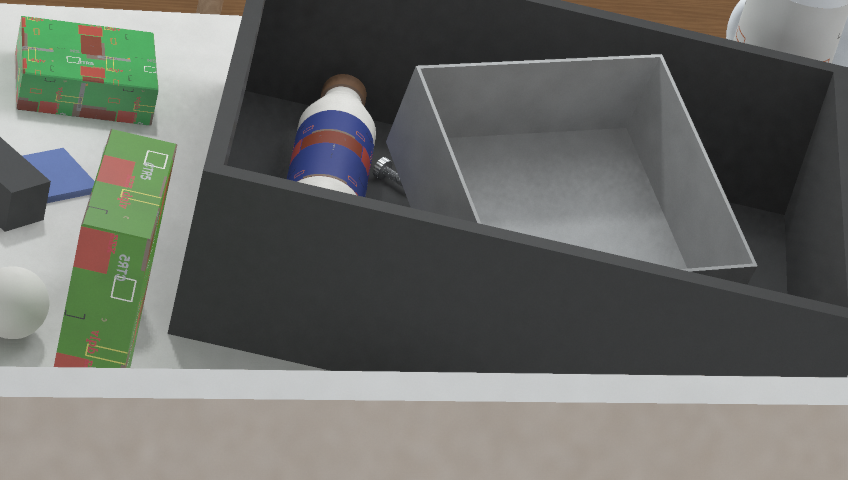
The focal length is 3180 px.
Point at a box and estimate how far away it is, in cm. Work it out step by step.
Location: (115, 253)
Edge pixels: (77, 246), (152, 262)
Span in the image = sqrt((152 - 77)^2 + (262 - 246)^2) = 77 px
True span: about 4.0 cm
Distance from the camera = focal length * true span / span in the image = 3180 * 4.0 / 77 = 165.2 cm
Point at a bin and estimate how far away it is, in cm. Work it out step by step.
Location: (569, 159)
Edge pixels: (402, 100), (714, 172)
Span in the image = sqrt((714 - 402)^2 + (172 - 100)^2) = 320 px
True span: about 20.3 cm
Distance from the camera = focal length * true span / span in the image = 3180 * 20.3 / 320 = 201.7 cm
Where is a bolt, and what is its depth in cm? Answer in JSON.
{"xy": [386, 170], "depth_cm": 209.5}
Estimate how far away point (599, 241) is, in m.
2.046
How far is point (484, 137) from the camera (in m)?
2.078
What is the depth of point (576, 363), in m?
1.904
